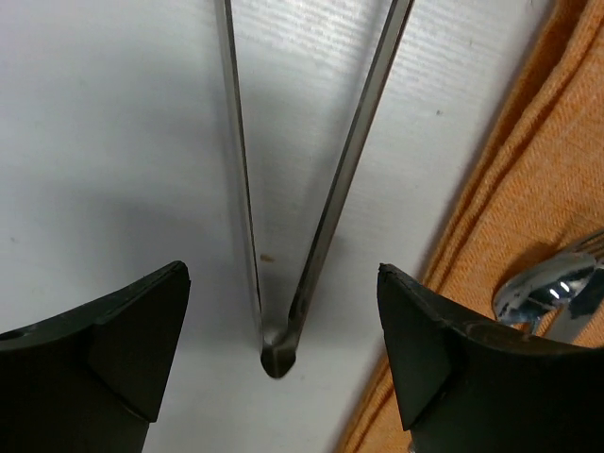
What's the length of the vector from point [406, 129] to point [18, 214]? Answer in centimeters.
Point [18, 214] lies at a distance from point [406, 129] of about 17.4 cm.
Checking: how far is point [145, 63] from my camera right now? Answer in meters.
From the lens, point [145, 63] is about 0.142 m away.
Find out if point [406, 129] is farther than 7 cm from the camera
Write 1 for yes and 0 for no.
1
